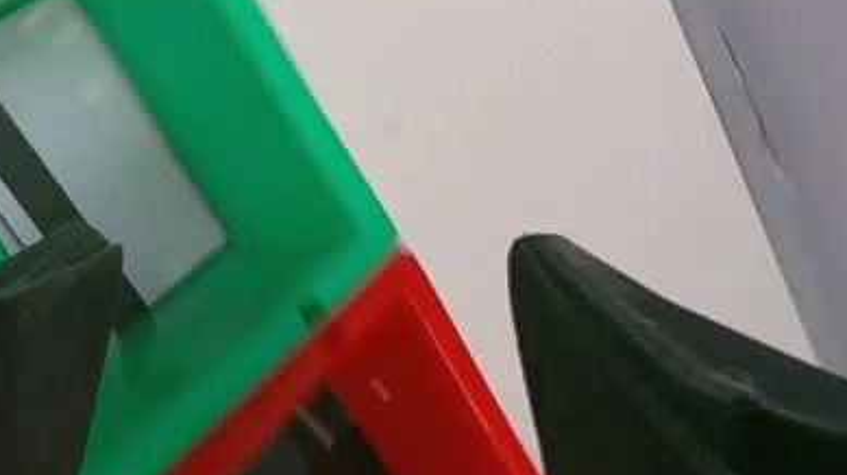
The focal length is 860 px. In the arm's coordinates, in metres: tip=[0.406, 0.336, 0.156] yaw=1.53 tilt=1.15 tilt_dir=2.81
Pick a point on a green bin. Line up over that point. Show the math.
Green bin: at (268, 129)
Going straight down, the gripper lands at: (80, 273)
Error right in the picture ≈ 0.030 m
Error up in the picture ≈ 0.036 m
Picture right, in the arm's axes = (cos(yaw), sin(yaw)) = (cos(1.53), sin(1.53)) = (0.041, 0.999)
Picture up, in the arm's axes = (-sin(yaw), cos(yaw)) = (-0.999, 0.041)
Move = error right × picture right + error up × picture up = 0.030 × (0.041, 0.999) + 0.036 × (-0.999, 0.041) = (-0.035, 0.031) m
Target = tip + move = (0.406, 0.336) + (-0.035, 0.031) = (0.371, 0.367) m
Distance to move = √((-0.035)² + 0.031²) = 0.047 m
Lined up before the move (within 0.02 m)? 0.047 ≥ 0.02, so no
